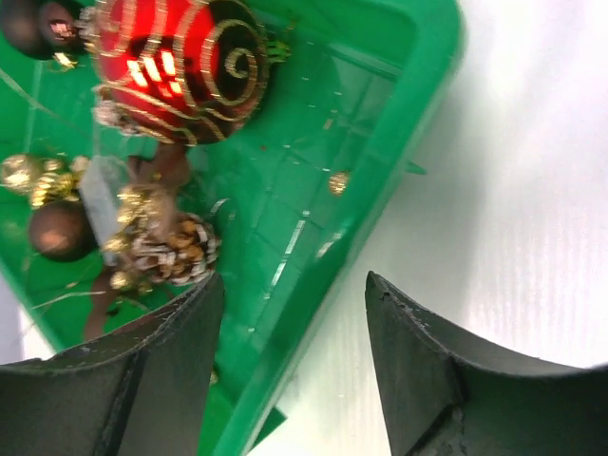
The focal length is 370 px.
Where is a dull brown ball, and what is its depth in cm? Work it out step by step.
Pixel: (60, 232)
Edges: (49, 203), (70, 261)
Size in the image = sqrt((70 - 49)**2 + (261 - 203)**2) = 62 px
Real size ~ 4.3 cm
Distance from the camera = focal length * real size / size in the image = 370 * 4.3 / 62 = 25.7 cm
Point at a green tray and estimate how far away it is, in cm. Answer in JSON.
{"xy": [347, 106], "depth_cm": 17.1}
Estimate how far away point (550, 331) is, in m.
0.138
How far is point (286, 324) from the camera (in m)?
0.136
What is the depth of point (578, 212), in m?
0.130
